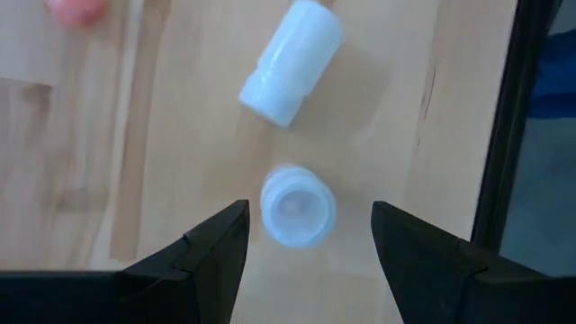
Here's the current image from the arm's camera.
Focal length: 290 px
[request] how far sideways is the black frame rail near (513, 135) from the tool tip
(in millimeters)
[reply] The lateral move that lines the hand up with the black frame rail near (513, 135) is 131 mm right.
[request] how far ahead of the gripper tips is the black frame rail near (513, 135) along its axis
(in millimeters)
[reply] Ignoring sideways offset, the black frame rail near (513, 135) is ahead of the fingertips along the approach axis by 82 mm.
